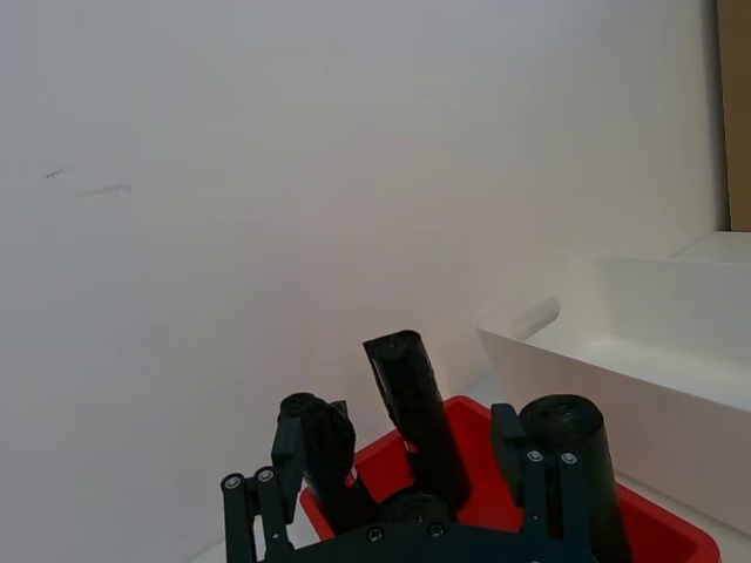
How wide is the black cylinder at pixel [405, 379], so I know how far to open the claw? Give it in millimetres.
41
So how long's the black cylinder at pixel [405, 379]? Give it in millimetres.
152
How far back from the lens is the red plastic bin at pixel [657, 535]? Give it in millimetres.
282
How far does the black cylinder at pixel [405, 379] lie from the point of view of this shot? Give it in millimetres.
368
